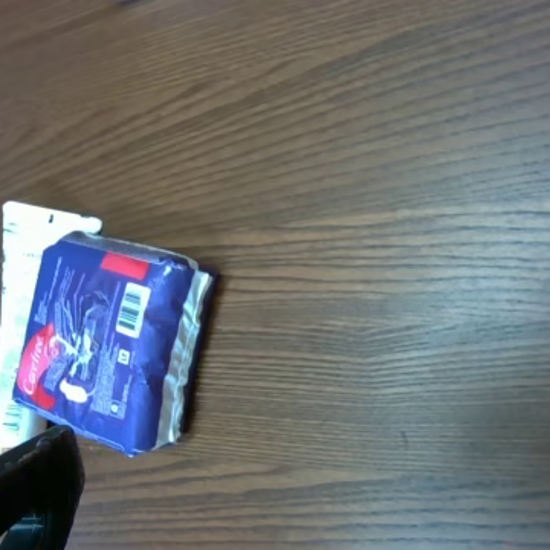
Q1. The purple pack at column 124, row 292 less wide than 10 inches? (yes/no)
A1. yes

